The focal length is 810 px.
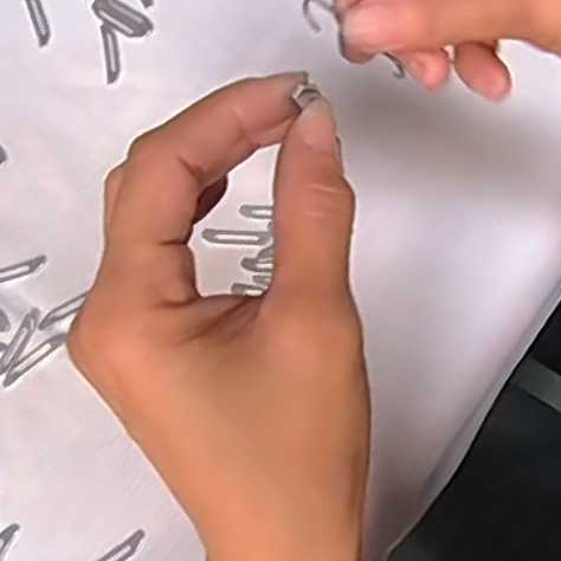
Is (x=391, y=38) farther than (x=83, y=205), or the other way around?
(x=83, y=205)

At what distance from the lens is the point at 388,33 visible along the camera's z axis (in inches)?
8.72

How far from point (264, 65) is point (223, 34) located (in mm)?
27

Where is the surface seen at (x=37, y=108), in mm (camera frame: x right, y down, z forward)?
(-121, -86, 404)

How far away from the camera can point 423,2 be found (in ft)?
0.706

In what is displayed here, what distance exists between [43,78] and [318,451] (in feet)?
0.950

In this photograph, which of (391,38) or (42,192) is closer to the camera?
(391,38)

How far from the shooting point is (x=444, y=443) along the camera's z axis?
371 mm

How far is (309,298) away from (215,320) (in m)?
0.022

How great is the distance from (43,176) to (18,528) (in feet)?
0.536

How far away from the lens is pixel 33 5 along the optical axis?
41.1 centimetres

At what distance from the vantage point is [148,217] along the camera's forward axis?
182mm

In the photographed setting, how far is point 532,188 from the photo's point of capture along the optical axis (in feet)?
1.248

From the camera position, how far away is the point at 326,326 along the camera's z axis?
7.35 inches

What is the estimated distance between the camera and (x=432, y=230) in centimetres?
37.7

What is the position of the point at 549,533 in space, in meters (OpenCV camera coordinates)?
(0.141, 0.132, 0.428)

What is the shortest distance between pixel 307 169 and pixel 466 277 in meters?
0.204

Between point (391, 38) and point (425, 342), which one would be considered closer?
point (391, 38)

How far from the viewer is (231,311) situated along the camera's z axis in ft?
0.624

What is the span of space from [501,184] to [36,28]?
0.246 m

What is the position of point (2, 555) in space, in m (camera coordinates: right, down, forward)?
(-0.123, 0.122, 0.378)
